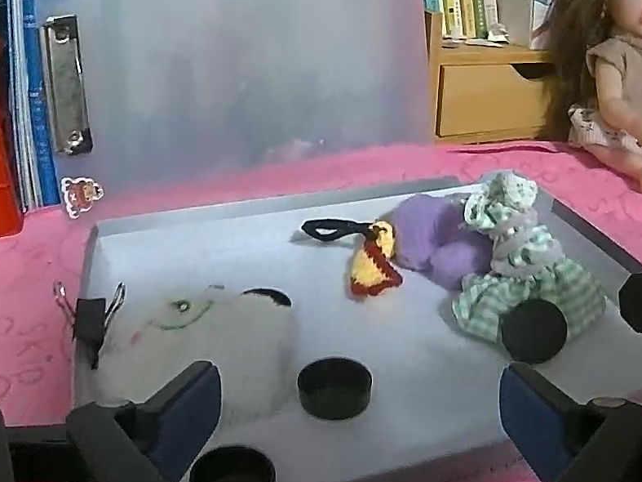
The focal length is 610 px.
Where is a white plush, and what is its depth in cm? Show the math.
Pixel: (204, 339)
Opposite edges: (133, 333), (292, 366)
Span in the image = √((292 − 133)² + (366 − 333)²) = 162 px
Physical span ≈ 7.4 cm
Distance from the camera = focal length × physical span / span in the image = 610 × 7.4 / 162 = 27.9 cm
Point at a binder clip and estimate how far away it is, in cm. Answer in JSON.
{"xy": [90, 314], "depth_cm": 27.2}
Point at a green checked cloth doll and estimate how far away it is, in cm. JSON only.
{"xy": [518, 265], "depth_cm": 31.8}
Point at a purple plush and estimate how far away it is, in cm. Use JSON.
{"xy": [432, 233], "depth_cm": 37.2}
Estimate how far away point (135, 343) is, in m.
0.253
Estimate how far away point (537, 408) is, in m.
0.114
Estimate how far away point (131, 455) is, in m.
0.079
